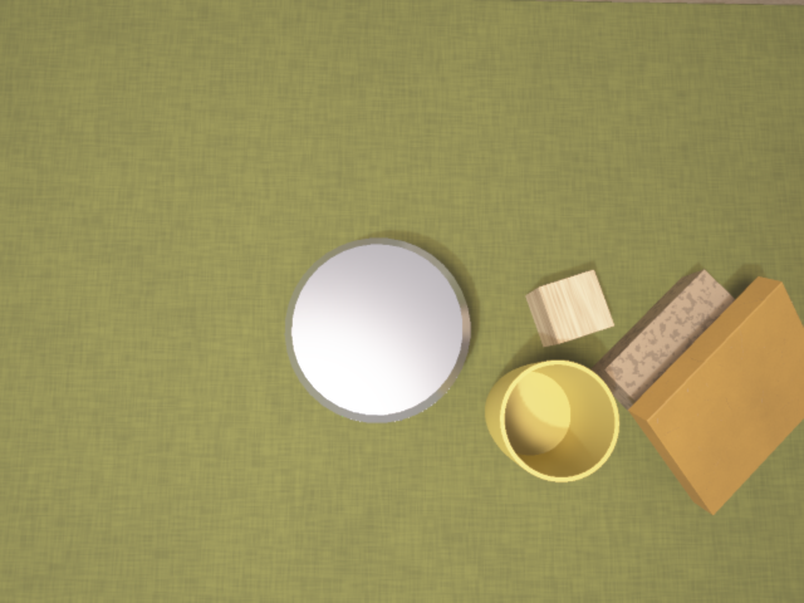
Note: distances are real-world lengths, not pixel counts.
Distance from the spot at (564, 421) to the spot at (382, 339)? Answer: Approx. 10 cm
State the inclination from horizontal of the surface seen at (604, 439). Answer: Approx. 89°
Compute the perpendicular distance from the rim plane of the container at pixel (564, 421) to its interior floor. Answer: Approx. 5 cm
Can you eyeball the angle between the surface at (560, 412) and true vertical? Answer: Approx. 90°
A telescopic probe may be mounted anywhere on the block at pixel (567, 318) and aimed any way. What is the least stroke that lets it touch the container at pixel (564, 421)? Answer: Approx. 1 cm
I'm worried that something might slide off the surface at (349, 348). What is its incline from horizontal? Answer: Approx. 0°
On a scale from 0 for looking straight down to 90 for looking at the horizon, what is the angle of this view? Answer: Approx. 8°
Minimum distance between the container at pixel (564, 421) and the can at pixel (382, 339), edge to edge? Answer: Approx. 2 cm
